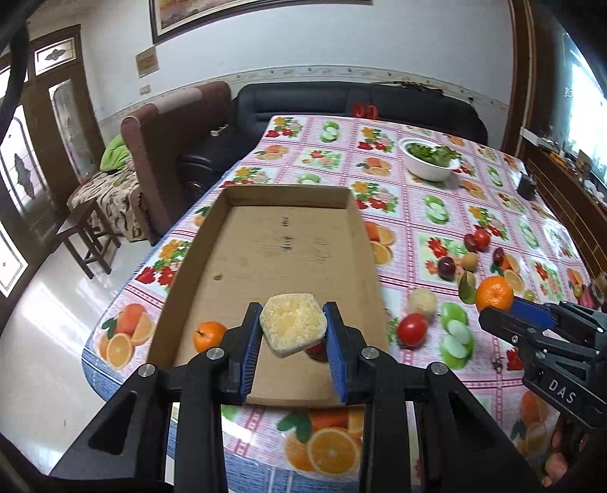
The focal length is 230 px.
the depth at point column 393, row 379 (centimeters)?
6.0

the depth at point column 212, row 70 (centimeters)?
148.3

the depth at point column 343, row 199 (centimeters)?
36.1

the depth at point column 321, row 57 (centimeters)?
128.4

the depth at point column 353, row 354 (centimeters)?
7.6

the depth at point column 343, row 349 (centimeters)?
7.9

